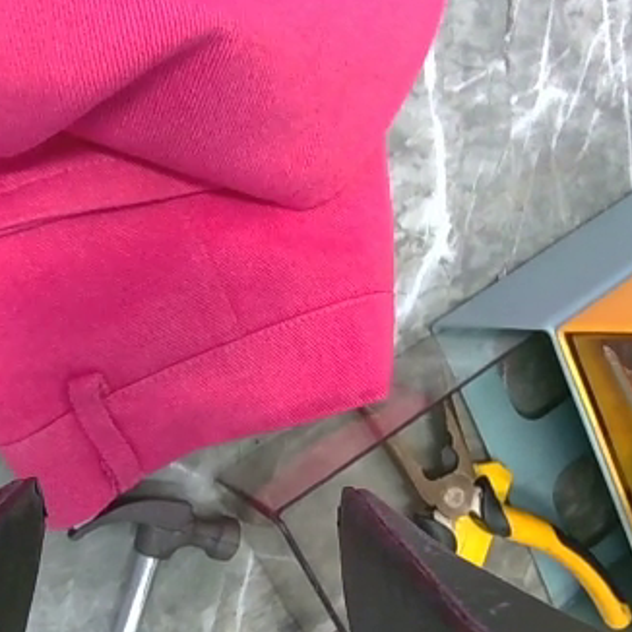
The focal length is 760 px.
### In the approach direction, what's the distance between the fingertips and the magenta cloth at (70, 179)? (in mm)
approx. 133 mm

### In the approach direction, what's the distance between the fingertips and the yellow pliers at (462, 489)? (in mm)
approx. 97 mm

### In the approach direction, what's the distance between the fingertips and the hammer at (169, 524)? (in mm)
approx. 67 mm

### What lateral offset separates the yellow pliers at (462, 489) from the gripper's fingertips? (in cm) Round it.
right by 11 cm

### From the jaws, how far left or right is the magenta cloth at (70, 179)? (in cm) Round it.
left by 4 cm

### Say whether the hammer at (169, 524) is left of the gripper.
yes

